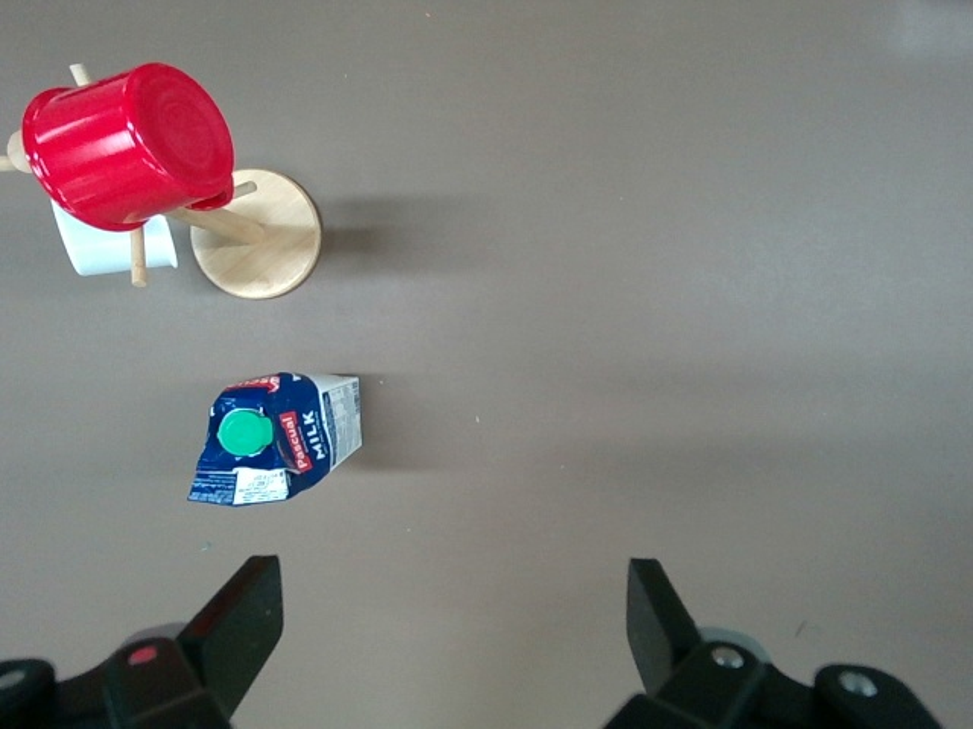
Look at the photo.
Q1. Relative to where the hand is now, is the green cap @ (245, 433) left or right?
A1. To line up with the green cap @ (245, 433), the gripper must shift left.

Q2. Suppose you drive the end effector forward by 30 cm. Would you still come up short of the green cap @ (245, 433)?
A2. no

